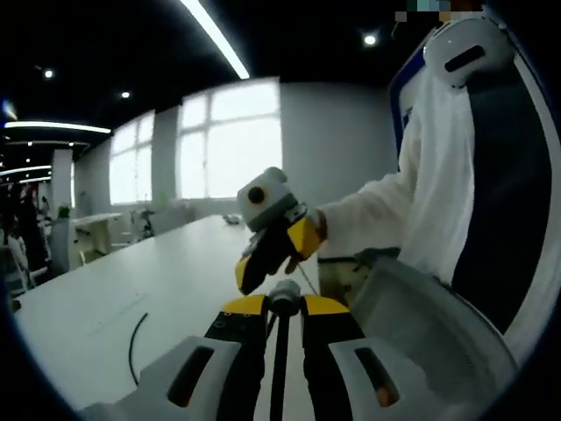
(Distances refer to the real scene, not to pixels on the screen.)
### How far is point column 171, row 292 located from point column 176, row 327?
0.19 m.

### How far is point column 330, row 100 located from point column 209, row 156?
1.90 m.

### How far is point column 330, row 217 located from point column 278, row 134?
2.26 m.

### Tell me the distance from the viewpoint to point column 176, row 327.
0.35 m.

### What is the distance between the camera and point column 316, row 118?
2.21 m.

